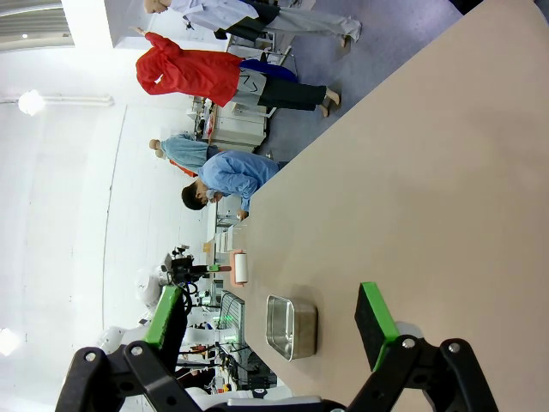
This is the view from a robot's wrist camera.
How far does the point at <111, 184> lie from the point of view of this shot? Use m.
Around 3.77 m.
camera to the point at <309, 112> distance pls
Use m.
Roughly 2.80 m.
If I'm looking through this camera, how far away is the point at <9, 164>? Use m.
The camera is 3.19 m from the point at <9, 164>.
